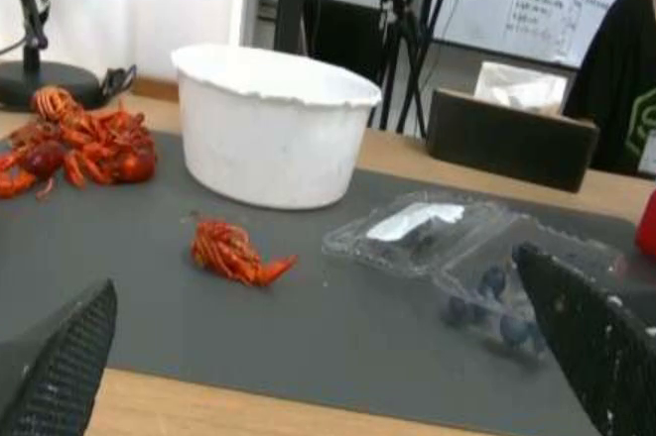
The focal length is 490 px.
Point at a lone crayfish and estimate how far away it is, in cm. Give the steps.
Location: (234, 252)
Endpoints: (194, 236), (283, 274)
Span in pixels = √((283 − 194)² + (274 − 236)²) = 97 px
Real span ≈ 7.0 cm
Depth = focal length × real span ÷ span in pixels = 490 × 7.0 ÷ 97 = 35.4 cm
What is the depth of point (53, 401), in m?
0.09
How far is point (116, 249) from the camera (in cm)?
37.1
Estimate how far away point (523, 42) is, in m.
2.43
